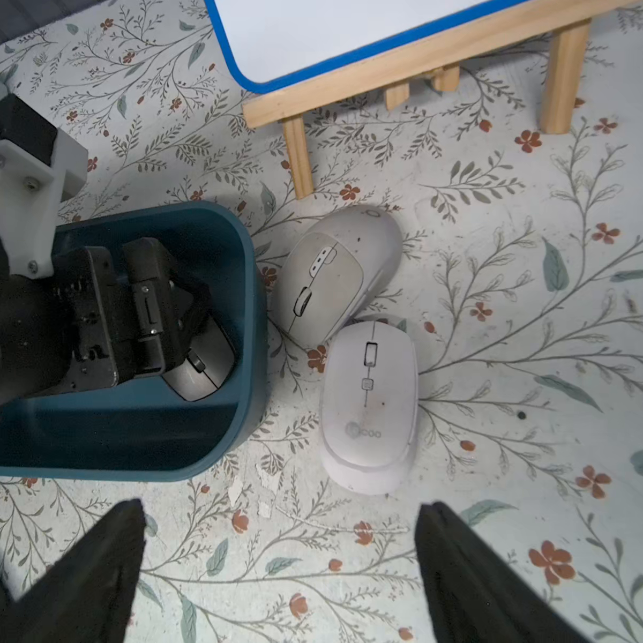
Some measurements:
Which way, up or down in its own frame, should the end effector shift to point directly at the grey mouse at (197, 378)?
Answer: down
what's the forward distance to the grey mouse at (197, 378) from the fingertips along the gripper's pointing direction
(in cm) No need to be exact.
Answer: 15
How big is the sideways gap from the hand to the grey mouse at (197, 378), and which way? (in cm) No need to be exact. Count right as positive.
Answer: -6
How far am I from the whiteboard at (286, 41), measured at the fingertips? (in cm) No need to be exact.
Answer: 23
